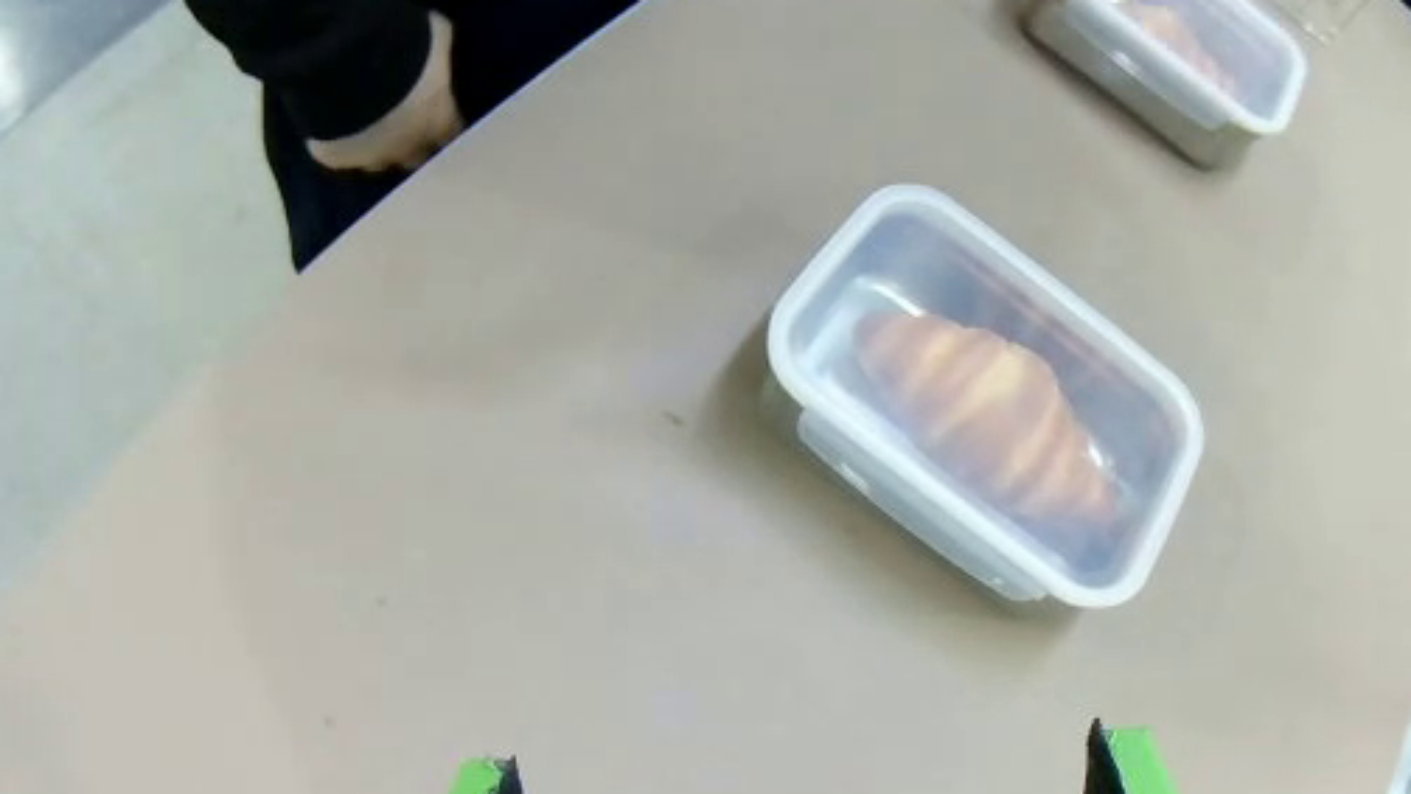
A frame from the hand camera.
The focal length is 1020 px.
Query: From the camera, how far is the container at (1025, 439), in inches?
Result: 17.3 in from the camera.
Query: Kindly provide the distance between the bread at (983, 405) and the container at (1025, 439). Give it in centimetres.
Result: About 2.4 cm.
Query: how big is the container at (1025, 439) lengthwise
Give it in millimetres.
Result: 191 mm, roughly.
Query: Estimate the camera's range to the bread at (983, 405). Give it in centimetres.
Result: Its depth is about 43.8 cm.
